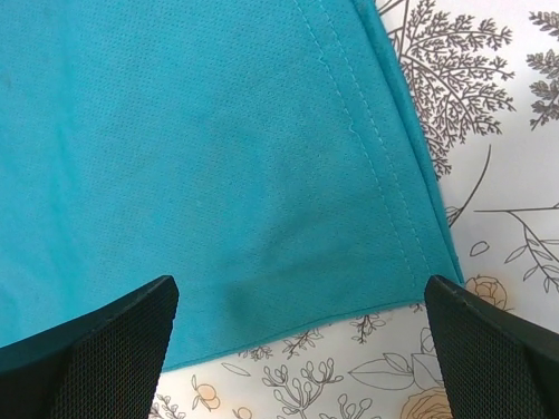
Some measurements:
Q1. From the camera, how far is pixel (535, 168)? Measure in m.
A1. 0.137 m, roughly.

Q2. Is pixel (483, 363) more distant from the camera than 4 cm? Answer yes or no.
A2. Yes.

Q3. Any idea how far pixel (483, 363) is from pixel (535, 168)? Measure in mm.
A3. Roughly 72 mm in a straight line.

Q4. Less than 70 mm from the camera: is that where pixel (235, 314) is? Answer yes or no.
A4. No.

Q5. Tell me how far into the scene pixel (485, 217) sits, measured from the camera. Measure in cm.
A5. Estimated at 14.5 cm.

